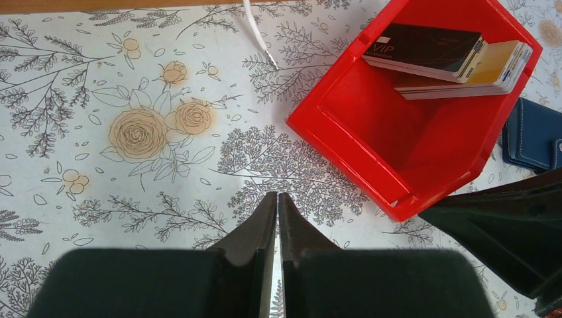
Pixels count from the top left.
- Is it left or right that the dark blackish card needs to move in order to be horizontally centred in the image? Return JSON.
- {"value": "left"}
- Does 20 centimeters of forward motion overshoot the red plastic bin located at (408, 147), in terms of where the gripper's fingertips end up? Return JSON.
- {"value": true}
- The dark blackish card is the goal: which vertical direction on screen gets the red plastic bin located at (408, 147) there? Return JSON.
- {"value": "up"}
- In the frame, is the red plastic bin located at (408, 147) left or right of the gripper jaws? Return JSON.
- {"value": "right"}
